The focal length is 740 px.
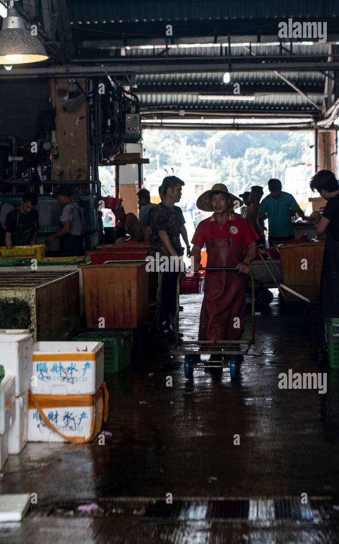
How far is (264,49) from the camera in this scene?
2074 cm

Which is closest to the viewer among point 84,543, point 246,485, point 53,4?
point 84,543

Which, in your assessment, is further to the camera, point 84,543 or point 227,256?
point 227,256

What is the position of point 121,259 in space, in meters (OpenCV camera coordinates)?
(-0.63, -0.17, 9.74)

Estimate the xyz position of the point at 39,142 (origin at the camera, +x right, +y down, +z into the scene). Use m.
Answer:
(-2.54, -2.53, 14.53)

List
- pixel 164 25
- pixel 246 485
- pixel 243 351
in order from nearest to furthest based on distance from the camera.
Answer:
1. pixel 246 485
2. pixel 243 351
3. pixel 164 25

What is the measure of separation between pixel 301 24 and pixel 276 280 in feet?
17.5

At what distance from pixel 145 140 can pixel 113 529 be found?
64944 millimetres

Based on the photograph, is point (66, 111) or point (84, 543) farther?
point (66, 111)

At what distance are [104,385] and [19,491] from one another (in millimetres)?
1412

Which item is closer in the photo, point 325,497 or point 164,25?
point 325,497

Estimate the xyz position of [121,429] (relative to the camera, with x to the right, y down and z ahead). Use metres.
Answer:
(-0.36, 1.20, 5.64)

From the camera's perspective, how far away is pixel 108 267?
8.47 meters

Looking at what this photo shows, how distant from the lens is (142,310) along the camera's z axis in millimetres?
8790

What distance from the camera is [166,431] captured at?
5.58 m

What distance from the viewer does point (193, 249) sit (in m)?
7.70

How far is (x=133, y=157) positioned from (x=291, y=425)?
12856mm

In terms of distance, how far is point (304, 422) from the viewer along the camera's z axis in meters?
5.77

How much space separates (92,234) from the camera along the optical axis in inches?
564

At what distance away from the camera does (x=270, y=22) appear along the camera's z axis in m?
14.2

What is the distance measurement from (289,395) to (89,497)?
292 centimetres

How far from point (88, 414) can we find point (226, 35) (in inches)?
439

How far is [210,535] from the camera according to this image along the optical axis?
12.3ft
